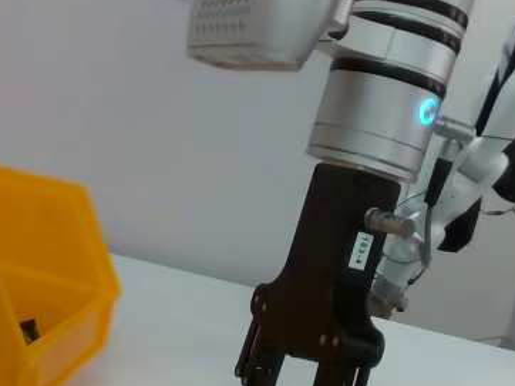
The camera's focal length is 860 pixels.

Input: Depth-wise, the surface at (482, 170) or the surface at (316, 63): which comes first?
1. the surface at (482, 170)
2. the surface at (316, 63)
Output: 2
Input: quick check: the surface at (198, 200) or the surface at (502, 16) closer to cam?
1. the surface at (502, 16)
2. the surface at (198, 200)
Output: 2
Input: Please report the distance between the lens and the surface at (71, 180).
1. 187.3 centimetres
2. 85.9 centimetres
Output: 2
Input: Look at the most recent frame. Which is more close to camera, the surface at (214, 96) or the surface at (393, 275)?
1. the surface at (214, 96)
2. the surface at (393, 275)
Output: 1
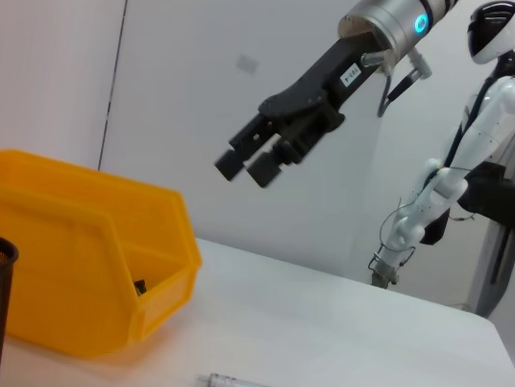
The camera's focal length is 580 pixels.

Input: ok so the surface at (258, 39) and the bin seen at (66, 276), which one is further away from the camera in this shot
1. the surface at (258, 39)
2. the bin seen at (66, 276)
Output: 1
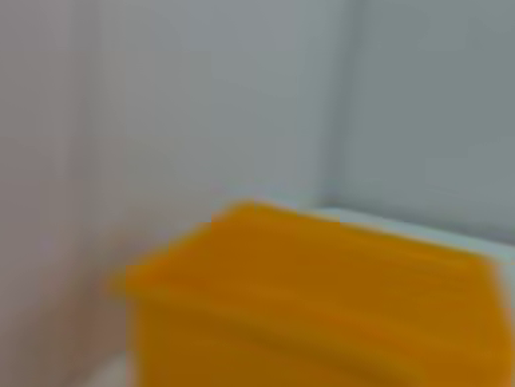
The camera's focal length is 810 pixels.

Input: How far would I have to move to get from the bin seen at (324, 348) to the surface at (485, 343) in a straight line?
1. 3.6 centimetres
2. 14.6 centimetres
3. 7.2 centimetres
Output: 2
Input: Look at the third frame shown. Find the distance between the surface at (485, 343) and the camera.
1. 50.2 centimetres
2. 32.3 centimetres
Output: 1
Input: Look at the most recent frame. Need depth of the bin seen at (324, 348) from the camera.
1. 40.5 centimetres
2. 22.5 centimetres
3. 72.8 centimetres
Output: 1
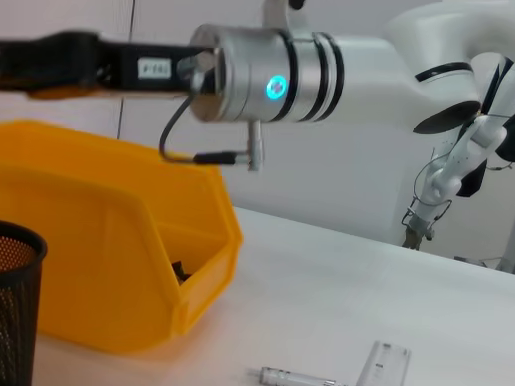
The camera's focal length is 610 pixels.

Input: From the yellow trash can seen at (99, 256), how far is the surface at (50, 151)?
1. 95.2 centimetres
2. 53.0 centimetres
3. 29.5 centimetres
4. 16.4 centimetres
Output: 4
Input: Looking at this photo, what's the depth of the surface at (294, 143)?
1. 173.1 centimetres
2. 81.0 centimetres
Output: 2
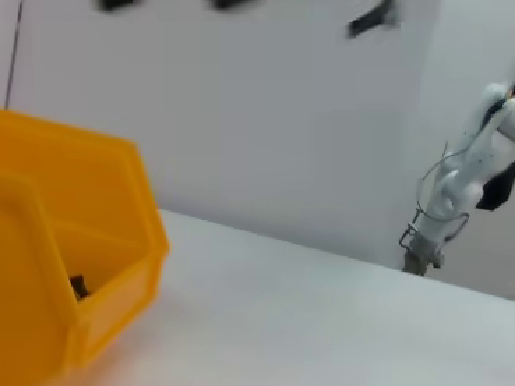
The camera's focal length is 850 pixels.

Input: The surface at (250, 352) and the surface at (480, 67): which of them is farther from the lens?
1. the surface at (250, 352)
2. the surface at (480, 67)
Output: 2
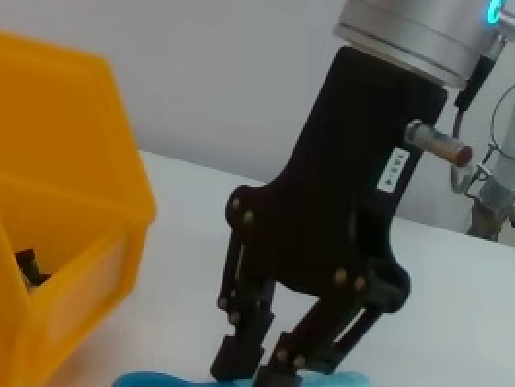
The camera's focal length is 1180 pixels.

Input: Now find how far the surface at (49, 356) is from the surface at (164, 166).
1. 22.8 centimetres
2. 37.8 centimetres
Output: 2
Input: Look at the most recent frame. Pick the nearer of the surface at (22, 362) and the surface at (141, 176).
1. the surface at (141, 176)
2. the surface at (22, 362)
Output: 2
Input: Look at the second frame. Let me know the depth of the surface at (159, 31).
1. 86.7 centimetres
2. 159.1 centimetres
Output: 1
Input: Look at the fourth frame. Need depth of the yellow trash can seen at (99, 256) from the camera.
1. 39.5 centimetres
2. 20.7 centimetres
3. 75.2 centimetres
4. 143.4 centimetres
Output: 1
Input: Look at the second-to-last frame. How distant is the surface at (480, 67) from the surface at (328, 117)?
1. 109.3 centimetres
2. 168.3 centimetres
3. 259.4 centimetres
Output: 2
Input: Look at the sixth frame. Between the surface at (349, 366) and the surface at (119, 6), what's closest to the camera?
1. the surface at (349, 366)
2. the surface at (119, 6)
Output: 1
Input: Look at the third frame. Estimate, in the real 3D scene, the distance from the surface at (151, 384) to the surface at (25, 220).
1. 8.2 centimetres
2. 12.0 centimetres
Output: 2
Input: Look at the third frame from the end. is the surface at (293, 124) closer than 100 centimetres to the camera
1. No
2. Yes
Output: 2
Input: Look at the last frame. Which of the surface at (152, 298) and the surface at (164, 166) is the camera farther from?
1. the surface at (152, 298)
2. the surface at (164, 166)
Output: 2
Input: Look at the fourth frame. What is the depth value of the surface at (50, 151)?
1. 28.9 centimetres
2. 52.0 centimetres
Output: 2
